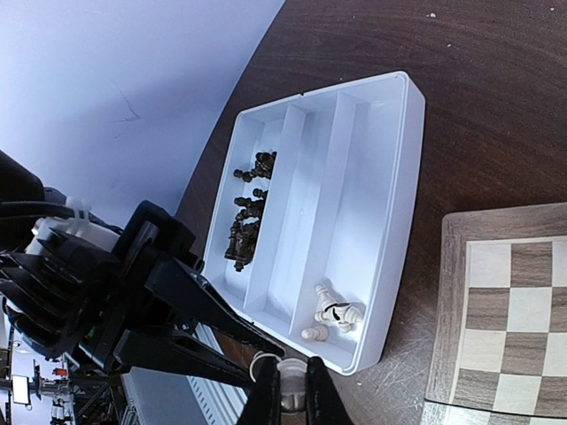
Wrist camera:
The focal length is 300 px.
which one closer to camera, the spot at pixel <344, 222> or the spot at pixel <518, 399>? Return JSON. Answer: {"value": "spot at pixel <518, 399>"}
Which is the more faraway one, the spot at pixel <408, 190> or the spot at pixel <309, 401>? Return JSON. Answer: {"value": "spot at pixel <408, 190>"}
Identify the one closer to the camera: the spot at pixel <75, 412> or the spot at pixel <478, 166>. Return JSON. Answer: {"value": "spot at pixel <478, 166>"}
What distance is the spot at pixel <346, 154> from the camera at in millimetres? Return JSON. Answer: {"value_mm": 315}
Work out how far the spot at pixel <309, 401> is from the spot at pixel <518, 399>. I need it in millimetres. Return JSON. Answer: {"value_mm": 175}
